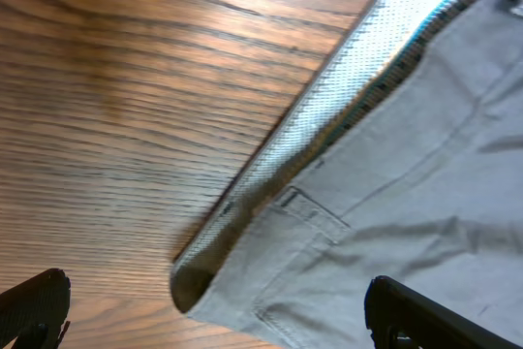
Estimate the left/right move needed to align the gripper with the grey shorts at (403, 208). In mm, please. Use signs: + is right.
+88
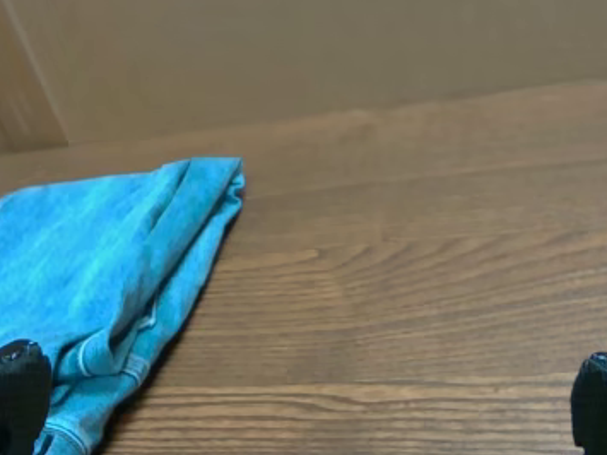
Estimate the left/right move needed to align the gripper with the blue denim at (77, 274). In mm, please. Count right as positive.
-162
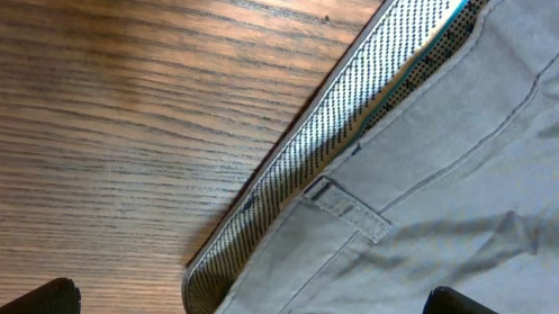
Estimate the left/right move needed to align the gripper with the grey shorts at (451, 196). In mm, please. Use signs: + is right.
+81
